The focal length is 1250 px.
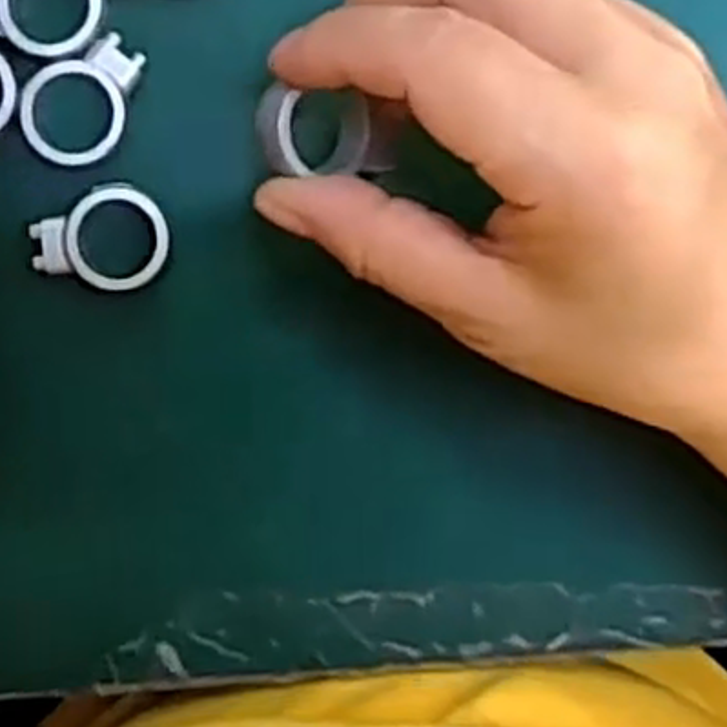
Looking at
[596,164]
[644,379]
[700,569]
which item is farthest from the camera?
[700,569]

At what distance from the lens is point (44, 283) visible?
0.31 metres

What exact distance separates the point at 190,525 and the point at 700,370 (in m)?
0.14

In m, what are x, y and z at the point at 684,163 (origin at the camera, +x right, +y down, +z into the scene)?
(0.058, -0.036, 0.227)

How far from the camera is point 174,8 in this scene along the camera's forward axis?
1.008ft

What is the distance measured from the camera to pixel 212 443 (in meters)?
0.32

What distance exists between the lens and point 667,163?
226 mm

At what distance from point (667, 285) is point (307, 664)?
15.2 cm

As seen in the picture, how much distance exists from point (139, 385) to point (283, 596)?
2.63 inches

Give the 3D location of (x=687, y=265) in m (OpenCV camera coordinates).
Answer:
(0.060, -0.018, 0.235)

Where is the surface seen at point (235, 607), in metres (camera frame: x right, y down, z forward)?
(-0.033, 0.063, 0.330)

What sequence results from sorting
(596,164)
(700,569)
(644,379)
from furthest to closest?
(700,569) > (644,379) > (596,164)

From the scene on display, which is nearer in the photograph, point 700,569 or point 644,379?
point 644,379

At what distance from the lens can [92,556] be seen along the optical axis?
0.32m

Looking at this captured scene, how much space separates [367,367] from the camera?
0.33 m

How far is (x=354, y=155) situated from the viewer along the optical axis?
0.28 metres

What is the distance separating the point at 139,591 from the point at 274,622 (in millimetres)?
36

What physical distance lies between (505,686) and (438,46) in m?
0.18

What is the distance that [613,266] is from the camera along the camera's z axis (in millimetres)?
235

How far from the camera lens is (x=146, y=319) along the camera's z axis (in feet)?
1.04

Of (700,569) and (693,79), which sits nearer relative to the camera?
(693,79)

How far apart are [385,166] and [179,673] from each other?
14.4 cm
